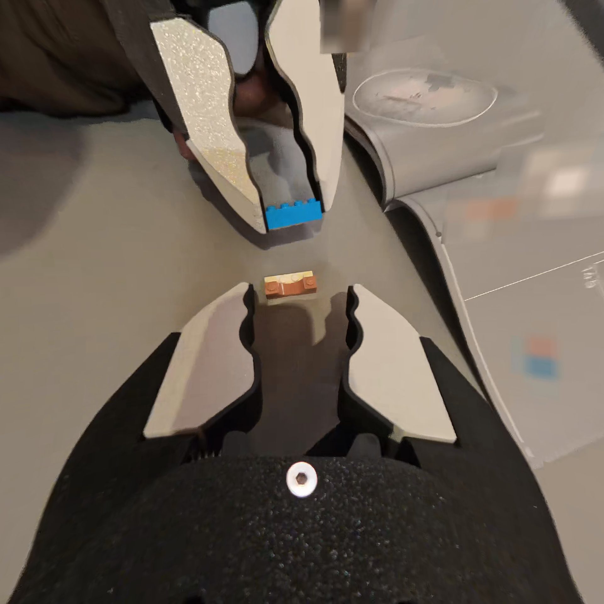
Question: How far away from the viewer does the spot at 116,162 sit? A rough figure will do.
Answer: Around 0.20 meters.

Question: Depth of the assembly seen at 291,286 from the viewer? A rough figure will do.
Answer: Around 0.16 meters.

Question: Estimate the distance between the camera and the spot at 256,25. A rough figure will do.
Answer: Around 0.12 meters.

Question: 0.07 meters — is the blue brick seen at 292,214 closer than that to the camera? Write 1 for yes and 0 for no.
Answer: 0

Question: distance the blue brick seen at 292,214 and the assembly seen at 291,286
A rough figure will do.
Answer: Around 0.04 meters.

Question: Please determine whether the spot at 204,129 is closer to the camera than the spot at 99,157. Write 1 for yes and 0 for no.
Answer: 1

Question: More than 0.25 meters between the camera and the spot at 588,300? Write 1 for yes and 0 for no.
Answer: 0

